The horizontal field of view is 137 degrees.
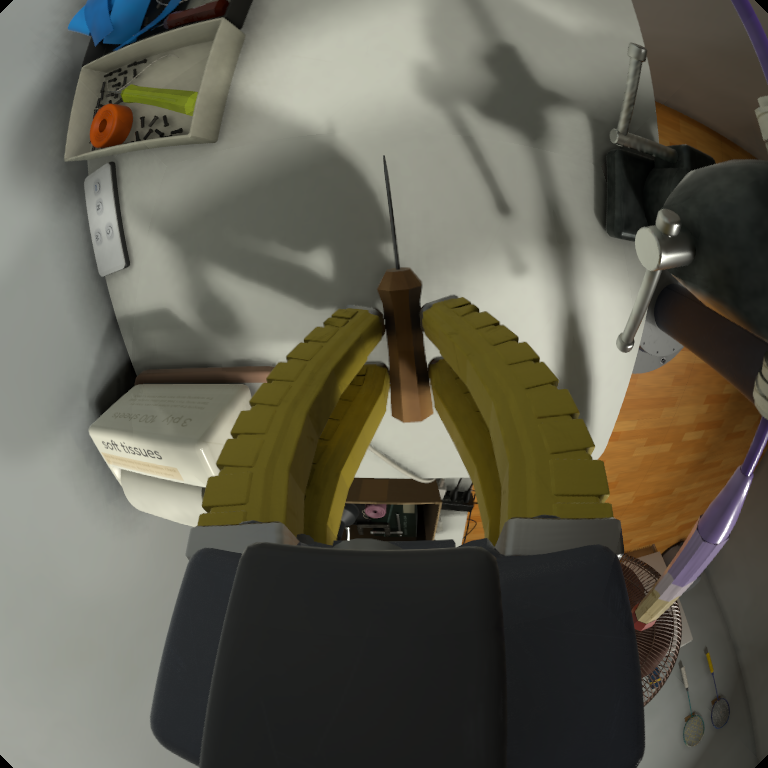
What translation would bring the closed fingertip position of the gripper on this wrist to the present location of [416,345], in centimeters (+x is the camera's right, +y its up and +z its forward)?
(0.4, 0.1, -0.5)

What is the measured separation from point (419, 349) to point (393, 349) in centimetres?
1.2

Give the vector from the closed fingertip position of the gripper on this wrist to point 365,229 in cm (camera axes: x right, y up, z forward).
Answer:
(-2.0, 6.8, 1.5)

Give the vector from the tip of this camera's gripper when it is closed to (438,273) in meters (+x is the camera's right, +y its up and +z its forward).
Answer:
(0.020, 0.045, 0.025)

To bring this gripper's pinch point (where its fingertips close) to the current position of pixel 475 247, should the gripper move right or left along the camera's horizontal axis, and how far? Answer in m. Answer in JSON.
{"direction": "right", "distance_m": 0.040}

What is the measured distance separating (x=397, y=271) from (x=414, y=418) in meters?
0.070

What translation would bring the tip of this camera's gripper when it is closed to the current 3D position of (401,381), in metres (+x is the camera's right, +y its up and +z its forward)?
(-0.002, -0.015, 0.002)

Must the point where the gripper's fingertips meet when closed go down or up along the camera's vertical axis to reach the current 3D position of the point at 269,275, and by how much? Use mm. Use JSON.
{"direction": "up", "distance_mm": 49}

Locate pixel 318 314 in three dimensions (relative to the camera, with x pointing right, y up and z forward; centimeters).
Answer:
(-4.0, 4.2, 18.9)

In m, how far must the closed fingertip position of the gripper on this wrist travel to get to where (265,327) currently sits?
0.102

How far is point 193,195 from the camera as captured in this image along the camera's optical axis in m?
0.152

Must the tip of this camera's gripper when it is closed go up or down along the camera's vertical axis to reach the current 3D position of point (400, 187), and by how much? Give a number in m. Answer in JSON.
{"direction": "up", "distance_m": 0.087}

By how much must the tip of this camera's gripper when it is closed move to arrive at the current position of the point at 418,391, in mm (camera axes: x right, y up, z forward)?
(6, -20, 4)

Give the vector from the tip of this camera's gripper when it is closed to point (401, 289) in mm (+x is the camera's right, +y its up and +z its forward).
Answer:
(-3, 22, -19)

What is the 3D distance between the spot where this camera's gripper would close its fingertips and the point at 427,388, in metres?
0.023

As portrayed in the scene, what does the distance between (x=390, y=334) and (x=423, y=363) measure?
0.021 metres

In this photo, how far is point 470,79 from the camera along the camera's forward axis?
0.111 m

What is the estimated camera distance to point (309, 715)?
0.72 inches

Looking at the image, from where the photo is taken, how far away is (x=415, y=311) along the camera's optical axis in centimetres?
13.4

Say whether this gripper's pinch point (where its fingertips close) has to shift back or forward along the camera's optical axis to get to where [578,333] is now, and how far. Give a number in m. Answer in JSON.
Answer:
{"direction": "forward", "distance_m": 0.032}
